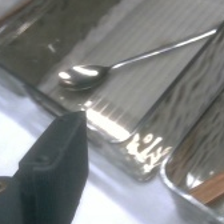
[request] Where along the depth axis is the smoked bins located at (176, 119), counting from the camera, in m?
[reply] approximately 0.211 metres
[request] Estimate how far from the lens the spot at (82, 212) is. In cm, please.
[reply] approximately 23.4 centimetres
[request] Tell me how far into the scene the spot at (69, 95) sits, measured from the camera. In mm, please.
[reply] approximately 300 millimetres
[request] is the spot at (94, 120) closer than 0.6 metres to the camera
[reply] yes
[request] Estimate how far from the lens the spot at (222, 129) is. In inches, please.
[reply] approximately 8.1 inches
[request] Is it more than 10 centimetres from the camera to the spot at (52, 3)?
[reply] yes
